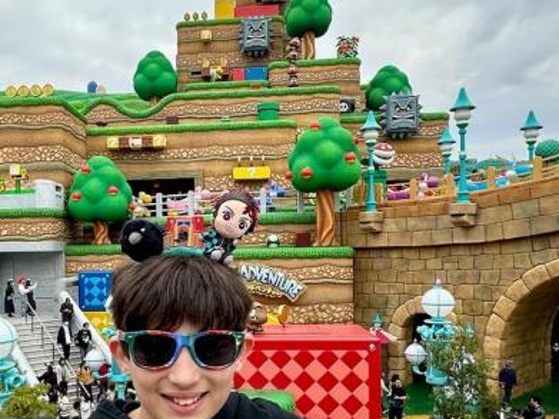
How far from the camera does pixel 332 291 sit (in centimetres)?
1540

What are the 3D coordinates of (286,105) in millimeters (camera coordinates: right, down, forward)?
(21, -3806, 21476)

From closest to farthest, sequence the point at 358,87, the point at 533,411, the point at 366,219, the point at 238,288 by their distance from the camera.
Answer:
the point at 238,288, the point at 533,411, the point at 366,219, the point at 358,87

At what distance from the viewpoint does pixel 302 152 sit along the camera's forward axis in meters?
15.8

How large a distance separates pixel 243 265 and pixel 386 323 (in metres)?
4.32

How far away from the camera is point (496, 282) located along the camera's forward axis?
13780mm

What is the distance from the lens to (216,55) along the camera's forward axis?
27405 mm

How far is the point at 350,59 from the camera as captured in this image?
2473 centimetres

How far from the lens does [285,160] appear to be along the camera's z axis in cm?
1954

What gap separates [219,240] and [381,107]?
25.3 m

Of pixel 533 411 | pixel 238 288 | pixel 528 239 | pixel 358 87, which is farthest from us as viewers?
pixel 358 87

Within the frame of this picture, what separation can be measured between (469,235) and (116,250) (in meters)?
9.36

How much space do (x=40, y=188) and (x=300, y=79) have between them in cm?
1254

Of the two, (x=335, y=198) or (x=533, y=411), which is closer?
(x=533, y=411)

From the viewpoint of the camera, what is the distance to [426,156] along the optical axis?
89.7 feet

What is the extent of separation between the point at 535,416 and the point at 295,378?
20.3 ft

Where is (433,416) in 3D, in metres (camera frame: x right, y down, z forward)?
(2.50, 3.54, 9.64)

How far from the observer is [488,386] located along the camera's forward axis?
10.5 m

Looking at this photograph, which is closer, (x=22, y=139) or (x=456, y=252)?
(x=456, y=252)

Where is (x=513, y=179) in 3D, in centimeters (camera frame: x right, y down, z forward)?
(535, -61, 1449)

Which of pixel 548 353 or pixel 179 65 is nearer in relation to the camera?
pixel 548 353

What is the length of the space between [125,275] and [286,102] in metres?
20.5

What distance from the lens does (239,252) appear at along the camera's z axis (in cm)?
1527
